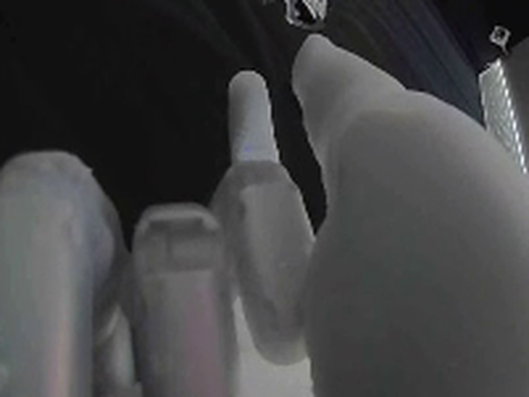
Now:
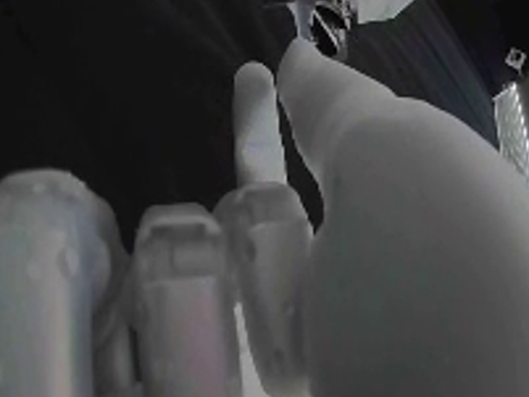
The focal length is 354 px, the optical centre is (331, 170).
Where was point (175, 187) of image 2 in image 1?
[165, 171]
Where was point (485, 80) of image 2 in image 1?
[469, 56]
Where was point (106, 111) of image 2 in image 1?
[95, 98]
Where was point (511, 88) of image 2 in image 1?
[495, 64]
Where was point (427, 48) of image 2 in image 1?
[411, 27]
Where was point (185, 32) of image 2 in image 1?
[171, 17]
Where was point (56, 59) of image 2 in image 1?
[44, 48]
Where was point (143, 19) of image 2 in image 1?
[129, 6]
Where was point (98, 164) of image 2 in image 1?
[89, 150]
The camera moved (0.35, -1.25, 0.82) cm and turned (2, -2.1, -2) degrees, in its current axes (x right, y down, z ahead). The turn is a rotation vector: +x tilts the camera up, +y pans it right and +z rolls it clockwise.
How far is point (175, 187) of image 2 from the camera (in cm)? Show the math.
In image 1: (165, 171)
Lens distortion: too large to triangulate
Depth by eye ≈ 57.0 cm
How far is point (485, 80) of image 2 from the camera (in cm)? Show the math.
In image 1: (469, 56)
Lens distortion: too large to triangulate
Depth by eye ≈ 284.5 cm
